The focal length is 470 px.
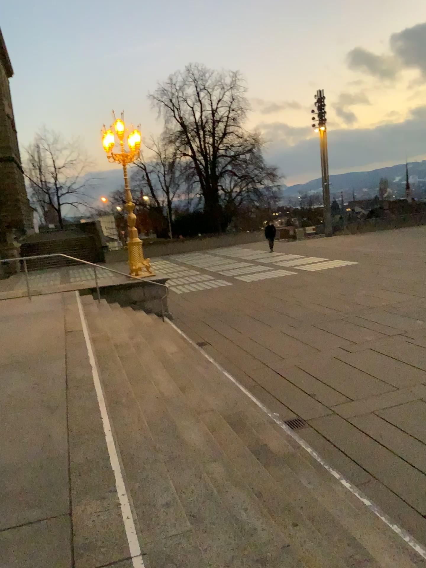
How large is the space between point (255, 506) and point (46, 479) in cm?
145

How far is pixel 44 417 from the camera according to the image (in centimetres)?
403

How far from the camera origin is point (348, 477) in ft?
14.9

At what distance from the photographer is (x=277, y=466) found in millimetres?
4293

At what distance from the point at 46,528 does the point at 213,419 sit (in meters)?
2.50

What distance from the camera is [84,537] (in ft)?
8.12

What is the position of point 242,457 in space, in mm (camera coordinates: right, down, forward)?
(265, 1595, 4199)

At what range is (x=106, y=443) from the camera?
3.52 metres

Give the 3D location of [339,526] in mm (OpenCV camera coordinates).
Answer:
(926, 1802, 3428)

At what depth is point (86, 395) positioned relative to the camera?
4426 millimetres

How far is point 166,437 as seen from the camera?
4016mm

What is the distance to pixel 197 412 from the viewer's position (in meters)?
4.89

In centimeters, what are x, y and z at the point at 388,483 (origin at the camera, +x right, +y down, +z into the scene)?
(166, 194, 446)

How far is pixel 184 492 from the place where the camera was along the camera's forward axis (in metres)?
3.23
